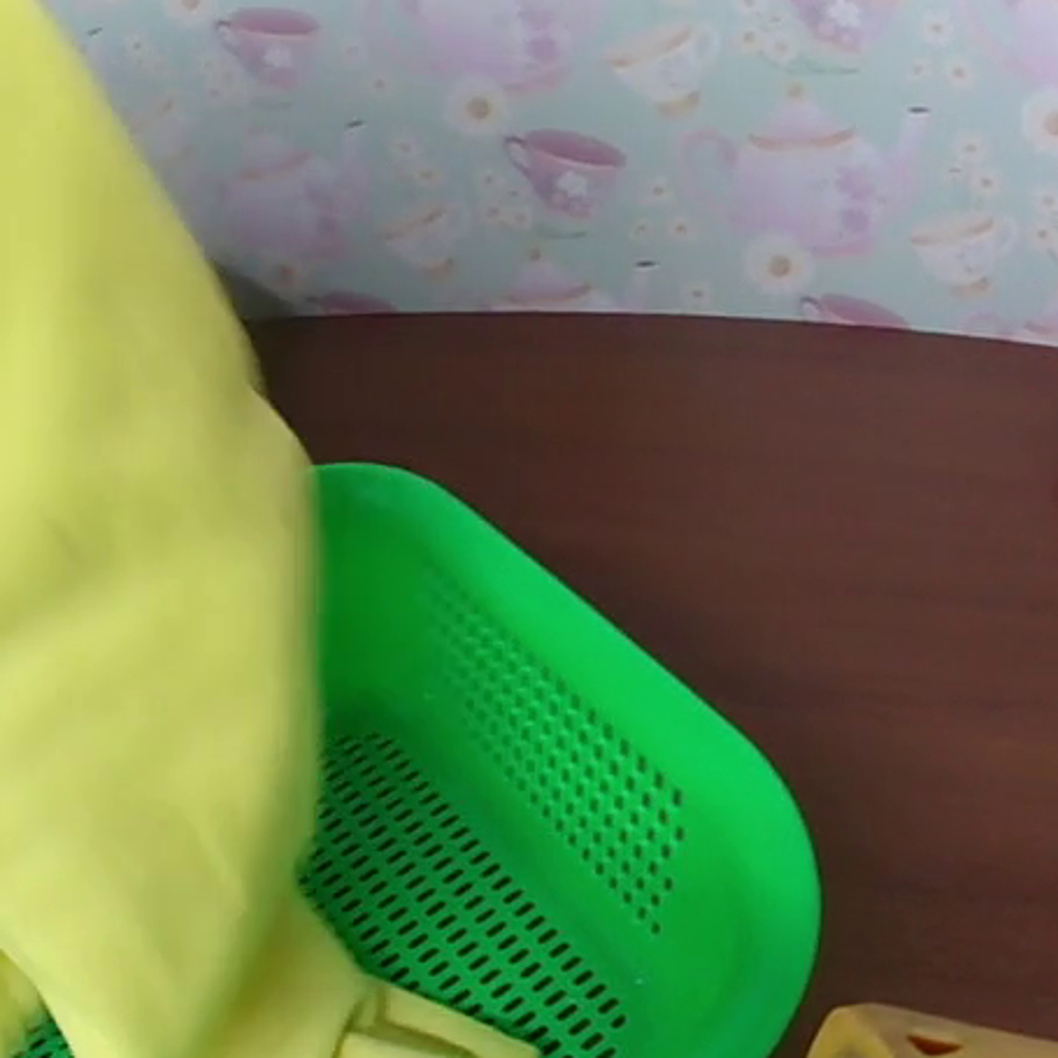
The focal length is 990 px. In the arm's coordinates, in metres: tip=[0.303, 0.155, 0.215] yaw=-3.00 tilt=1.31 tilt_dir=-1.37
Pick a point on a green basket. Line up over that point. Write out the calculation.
Green basket: pixel (615, 796)
Where the gripper would land: below the picture
Offset right in the picture ≈ 0.024 m
Offset up in the picture ≈ 0.111 m
Picture right, in the arm's axes = (cos(yaw), sin(yaw)) = (cos(-3.00), sin(-3.00)) = (-0.990, -0.141)
Picture up, in the arm's axes = (-sin(yaw), cos(yaw)) = (0.141, -0.990)
Move = offset right × picture right + offset up × picture up = 0.024 × (-0.990, -0.141) + 0.111 × (0.141, -0.990) = (-0.008, -0.113) m
Target = tip + move = (0.303, 0.155) + (-0.008, -0.113) = (0.295, 0.042) m
Distance to move = √((-0.008)² + (-0.113)²) = 0.113 m
Lined up to begin with (within 0.02 m)? 0.113 ≥ 0.02, so no
